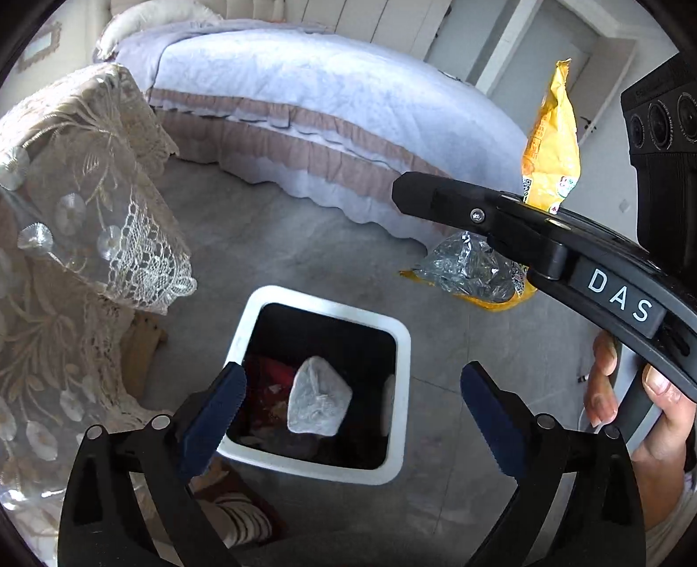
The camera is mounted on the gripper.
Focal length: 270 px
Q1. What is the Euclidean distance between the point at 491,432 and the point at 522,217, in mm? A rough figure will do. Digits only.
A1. 75

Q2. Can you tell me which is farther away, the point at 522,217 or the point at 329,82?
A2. point at 329,82

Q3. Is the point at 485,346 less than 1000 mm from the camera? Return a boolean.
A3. True

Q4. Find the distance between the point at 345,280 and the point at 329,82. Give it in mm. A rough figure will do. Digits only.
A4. 527

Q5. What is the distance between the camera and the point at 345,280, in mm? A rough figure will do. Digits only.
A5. 727

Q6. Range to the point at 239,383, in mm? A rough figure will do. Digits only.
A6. 100

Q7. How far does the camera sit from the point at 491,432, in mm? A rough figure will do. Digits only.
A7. 75

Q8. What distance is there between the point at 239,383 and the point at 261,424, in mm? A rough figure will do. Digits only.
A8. 357

